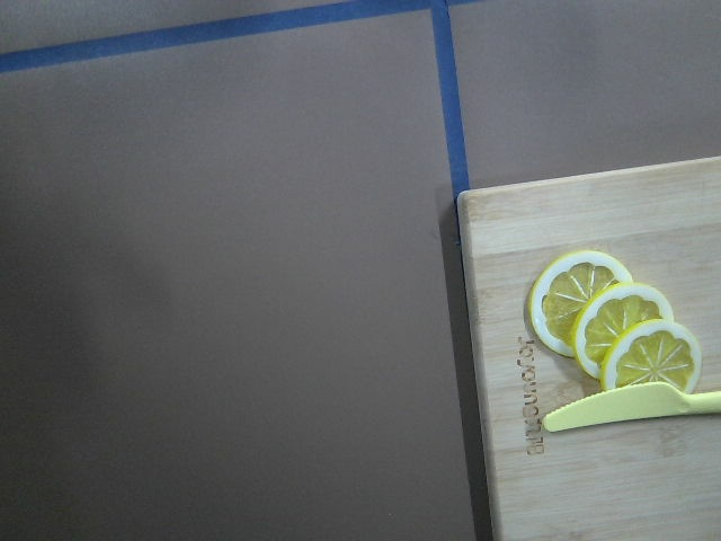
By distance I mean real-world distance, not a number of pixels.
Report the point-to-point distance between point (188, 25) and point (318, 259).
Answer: 14.5 centimeters
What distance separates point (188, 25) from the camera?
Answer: 28.3 centimeters
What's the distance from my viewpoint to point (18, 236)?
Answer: 29.1 centimeters
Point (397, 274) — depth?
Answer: 29.9 centimeters
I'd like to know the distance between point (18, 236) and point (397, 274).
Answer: 21.2 centimeters
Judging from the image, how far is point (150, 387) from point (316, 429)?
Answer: 9.9 centimeters
